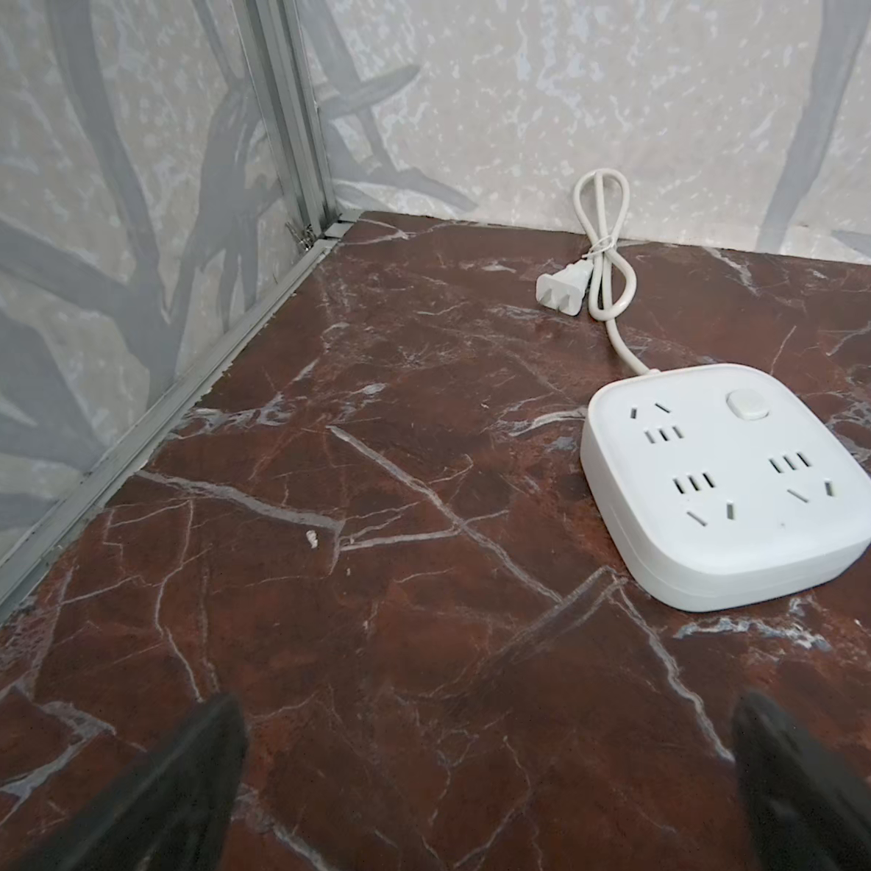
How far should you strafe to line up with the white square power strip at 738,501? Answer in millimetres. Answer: 95 millimeters right
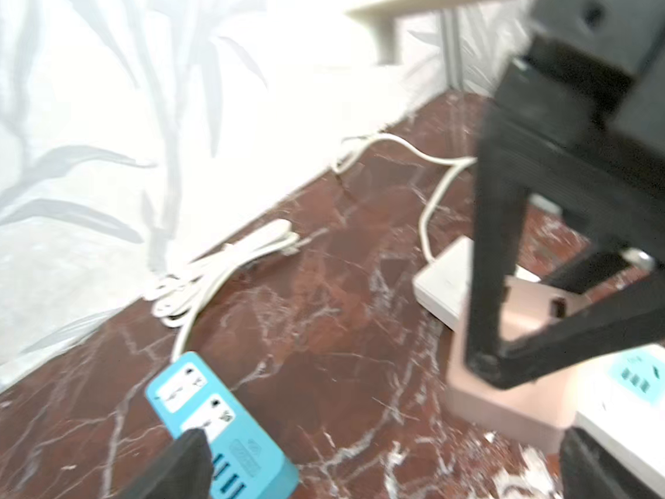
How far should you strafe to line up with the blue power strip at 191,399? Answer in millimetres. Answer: 163 millimeters left
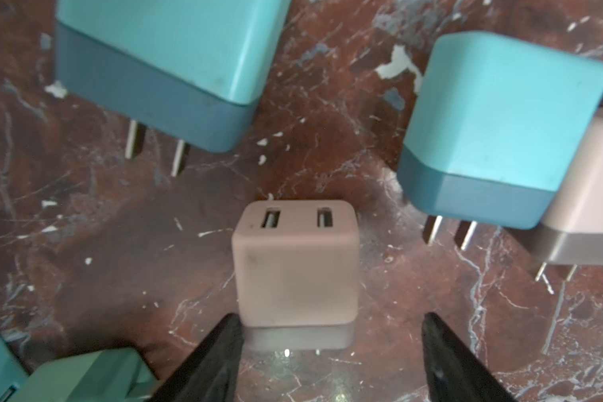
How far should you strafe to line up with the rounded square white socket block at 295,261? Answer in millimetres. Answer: 11 millimeters left
